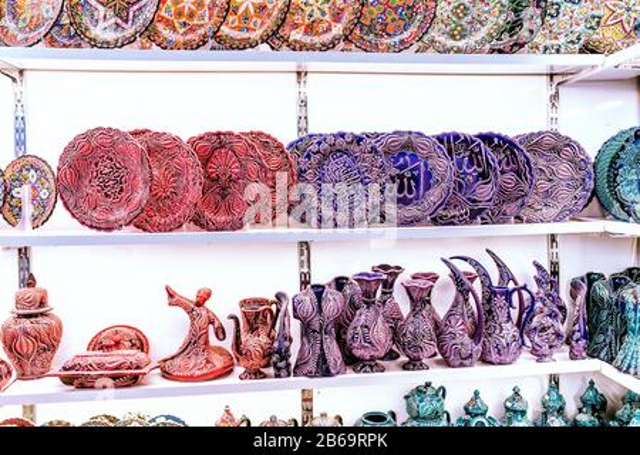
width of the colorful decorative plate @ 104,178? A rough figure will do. Maybe 0.3 m.
